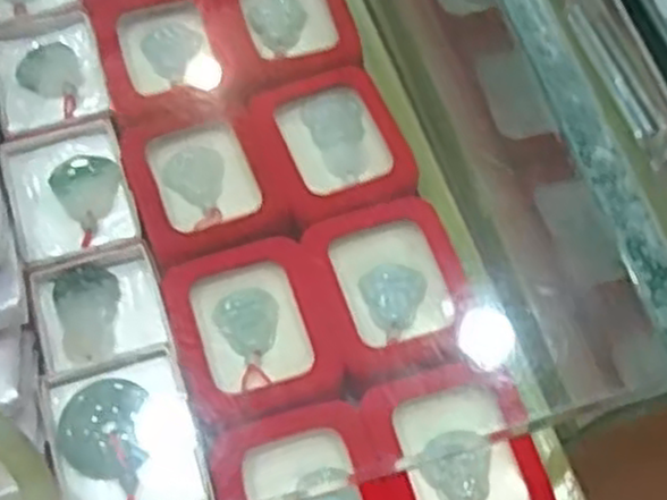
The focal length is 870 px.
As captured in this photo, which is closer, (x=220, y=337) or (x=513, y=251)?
(x=220, y=337)

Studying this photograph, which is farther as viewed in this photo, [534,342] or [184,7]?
[184,7]

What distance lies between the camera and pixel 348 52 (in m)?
0.367

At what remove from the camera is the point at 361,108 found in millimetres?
355

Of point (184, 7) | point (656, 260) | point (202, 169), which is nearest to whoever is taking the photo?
point (656, 260)

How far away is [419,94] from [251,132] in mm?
75

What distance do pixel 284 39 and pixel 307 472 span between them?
18.2 cm

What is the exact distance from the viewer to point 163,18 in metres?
0.366

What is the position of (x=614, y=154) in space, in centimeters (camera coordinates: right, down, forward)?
(7.7, -2.6, 24.6)

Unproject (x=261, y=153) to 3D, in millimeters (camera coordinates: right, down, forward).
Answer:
(-29, -37, 336)

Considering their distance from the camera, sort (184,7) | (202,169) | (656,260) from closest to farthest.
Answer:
(656,260) < (202,169) < (184,7)

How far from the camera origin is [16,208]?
1.094ft

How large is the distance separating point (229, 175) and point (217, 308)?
0.184ft

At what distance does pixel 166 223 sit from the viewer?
321 millimetres

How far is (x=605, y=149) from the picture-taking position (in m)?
0.245

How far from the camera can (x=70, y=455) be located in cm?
27.7

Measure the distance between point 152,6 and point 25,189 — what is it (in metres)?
0.098

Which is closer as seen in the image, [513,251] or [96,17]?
[513,251]

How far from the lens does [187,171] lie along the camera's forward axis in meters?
0.334

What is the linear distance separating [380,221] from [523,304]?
2.39 inches

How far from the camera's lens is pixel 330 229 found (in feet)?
1.060

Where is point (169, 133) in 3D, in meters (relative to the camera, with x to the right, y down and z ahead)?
(-0.066, -0.047, 0.342)

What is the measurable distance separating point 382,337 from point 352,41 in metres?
0.135
